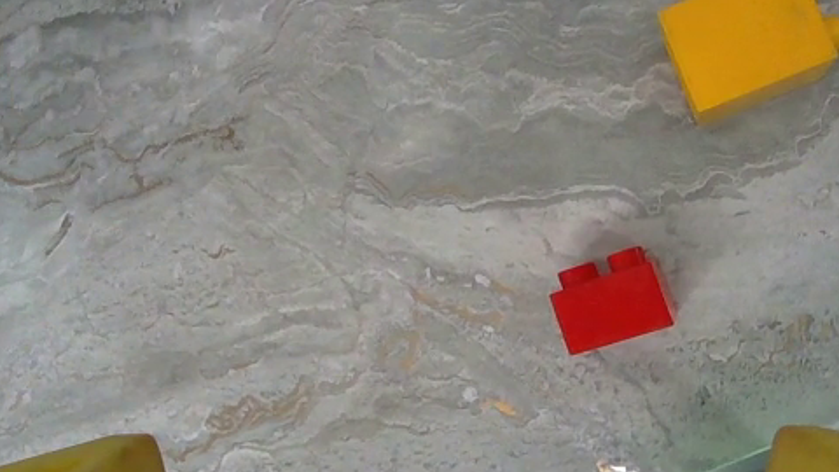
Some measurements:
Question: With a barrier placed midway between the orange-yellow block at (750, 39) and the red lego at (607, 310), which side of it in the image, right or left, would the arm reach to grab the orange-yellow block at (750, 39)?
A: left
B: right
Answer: B

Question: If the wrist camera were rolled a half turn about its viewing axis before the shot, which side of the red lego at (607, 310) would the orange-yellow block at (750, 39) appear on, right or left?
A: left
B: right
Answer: A

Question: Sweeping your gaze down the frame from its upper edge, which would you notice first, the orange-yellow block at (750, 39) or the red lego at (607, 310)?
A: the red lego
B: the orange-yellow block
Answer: B

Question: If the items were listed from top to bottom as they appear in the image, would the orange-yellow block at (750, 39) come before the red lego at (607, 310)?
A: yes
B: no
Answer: A

